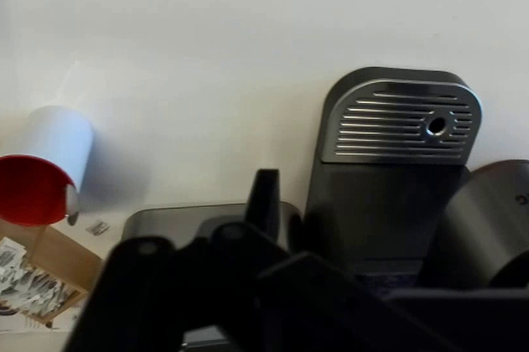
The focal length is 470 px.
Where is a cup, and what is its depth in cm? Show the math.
Pixel: (30, 173)
Opposite edges: (7, 220), (70, 110)
Span in the image = √((70 - 7)² + (220 - 110)²) = 127 px
True span ≈ 13.3 cm
Distance from the camera = focal length · true span / span in the image = 470 · 13.3 / 127 = 49.2 cm
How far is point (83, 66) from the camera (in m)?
0.525
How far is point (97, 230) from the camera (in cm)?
64.8
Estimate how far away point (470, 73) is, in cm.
60.7
